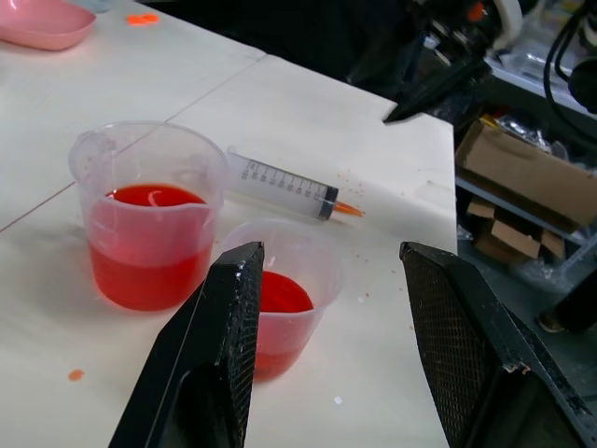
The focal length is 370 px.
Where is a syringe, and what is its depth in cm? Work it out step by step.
Location: (256, 179)
Edges: (286, 208), (297, 176)
Apparent size = √((297 − 286)² + (208 − 176)²) = 34 px
Actual size ≈ 3.6 cm
Depth = focal length × actual size / apparent size = 370 × 3.6 / 34 = 39.2 cm
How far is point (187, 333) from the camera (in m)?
0.064
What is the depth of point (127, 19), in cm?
66.2
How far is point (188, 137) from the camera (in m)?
0.271
